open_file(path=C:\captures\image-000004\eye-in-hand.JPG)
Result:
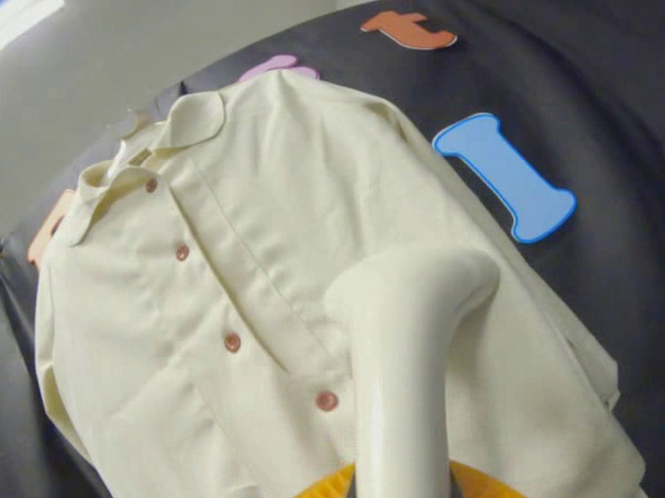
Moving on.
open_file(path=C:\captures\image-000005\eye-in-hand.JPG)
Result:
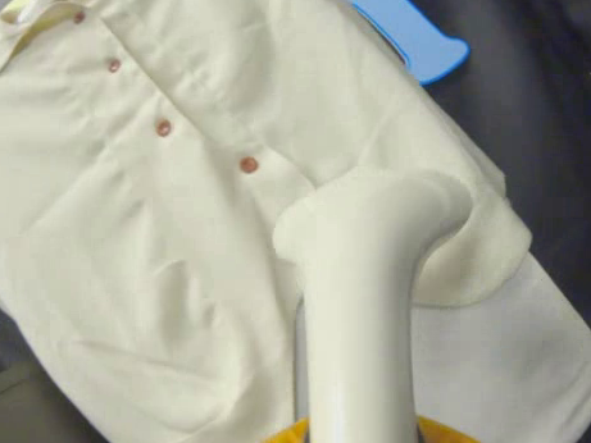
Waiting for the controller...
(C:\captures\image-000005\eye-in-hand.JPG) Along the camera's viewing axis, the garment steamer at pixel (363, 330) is 126 millimeters out.
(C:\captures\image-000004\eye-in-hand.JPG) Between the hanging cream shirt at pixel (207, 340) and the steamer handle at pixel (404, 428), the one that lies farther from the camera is the hanging cream shirt.
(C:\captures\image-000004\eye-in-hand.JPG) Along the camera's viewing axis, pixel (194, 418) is 234 millimeters out.
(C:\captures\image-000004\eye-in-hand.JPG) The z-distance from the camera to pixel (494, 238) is 246 millimeters.
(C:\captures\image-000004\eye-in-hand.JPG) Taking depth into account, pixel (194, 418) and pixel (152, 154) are 306 millimeters apart.
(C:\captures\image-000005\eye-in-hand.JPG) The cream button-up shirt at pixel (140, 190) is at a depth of 325 millimeters.
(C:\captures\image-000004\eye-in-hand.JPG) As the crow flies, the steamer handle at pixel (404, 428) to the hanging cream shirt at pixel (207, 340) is 192 millimeters.
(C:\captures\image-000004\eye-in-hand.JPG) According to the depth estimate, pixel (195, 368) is 251 millimeters from the camera.
